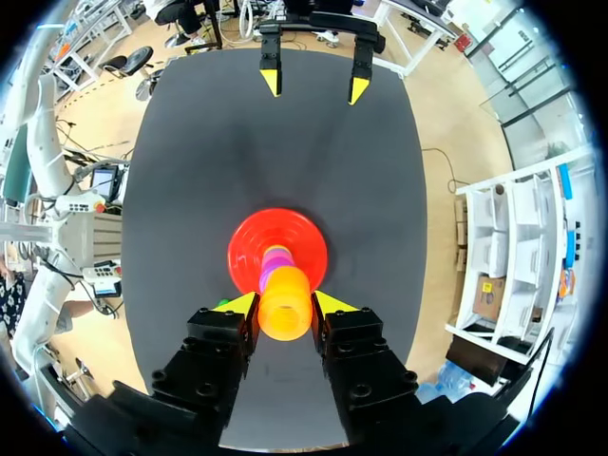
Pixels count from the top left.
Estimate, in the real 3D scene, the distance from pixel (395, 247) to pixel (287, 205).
That's roughly 9.0 inches.

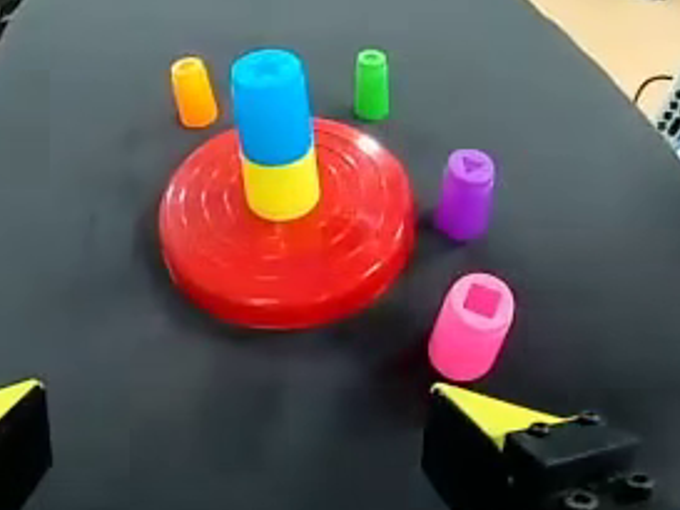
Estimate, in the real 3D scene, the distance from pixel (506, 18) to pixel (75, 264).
That's roughly 20.5 inches.

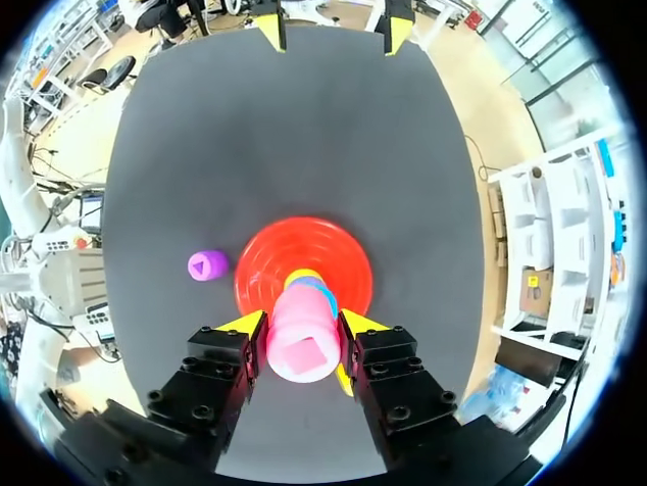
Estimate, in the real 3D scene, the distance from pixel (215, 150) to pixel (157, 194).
That's roughly 4.4 inches.

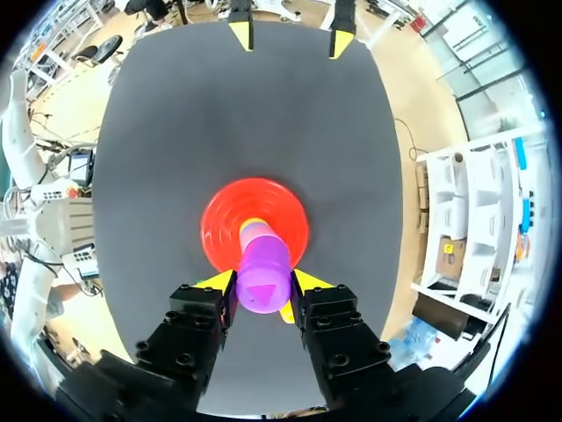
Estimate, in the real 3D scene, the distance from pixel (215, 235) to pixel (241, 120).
That's roughly 7.7 inches.

